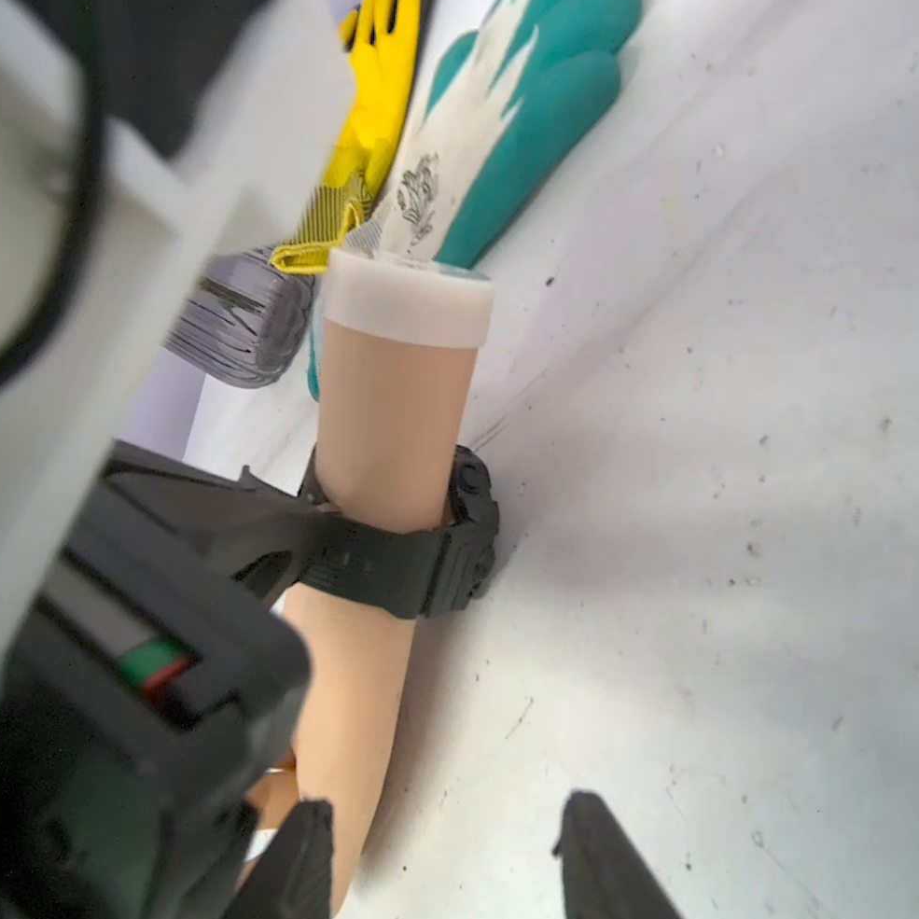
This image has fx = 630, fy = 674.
Input: At a constant speed, which of the yellow glove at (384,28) or the black rubber-strapped watch would the camera reach later if heading straight for it?
Output: the yellow glove
Input: By the rule that equal-sized things look smaller with distance, which of two equal-sized objects at these positions would seem largest, the black rubber-strapped watch or the yellow glove?
Output: the black rubber-strapped watch
